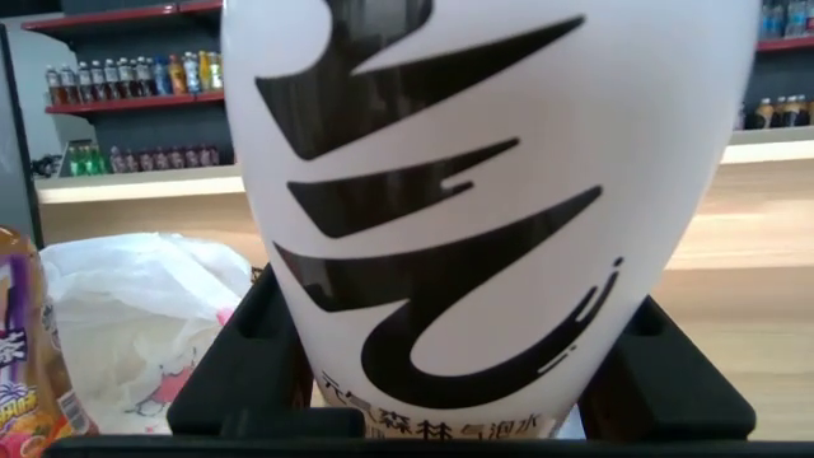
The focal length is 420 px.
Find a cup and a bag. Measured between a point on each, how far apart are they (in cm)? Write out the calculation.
Cup: at (481, 140), depth ≈ 4.9 cm
Bag: at (143, 286), depth ≈ 38.3 cm
Offset in the image plane ≈ 26.0 cm
Depth offset = 38.3 − 4.9 = 33.4 cm
Total distance = √(offset in the image plane² + depth offset²) = √(26.0² + 33.4²) = 42.3 cm
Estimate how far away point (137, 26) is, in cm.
178.3
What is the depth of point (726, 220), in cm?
50.2
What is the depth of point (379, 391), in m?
0.07
